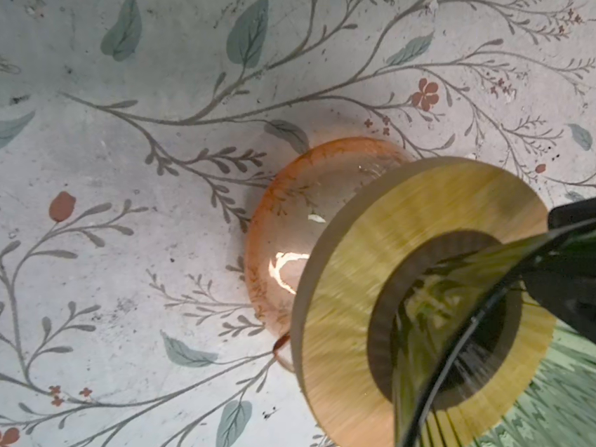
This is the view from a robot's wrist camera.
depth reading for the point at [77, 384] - 8.9 inches.
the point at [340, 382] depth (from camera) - 5.5 inches.
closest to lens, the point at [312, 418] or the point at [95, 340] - The point at [95, 340].
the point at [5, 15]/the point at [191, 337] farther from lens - The point at [191, 337].
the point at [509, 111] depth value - 9.8 inches.
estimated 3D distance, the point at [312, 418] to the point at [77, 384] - 4.4 inches.
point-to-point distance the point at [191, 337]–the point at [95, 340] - 1.5 inches.
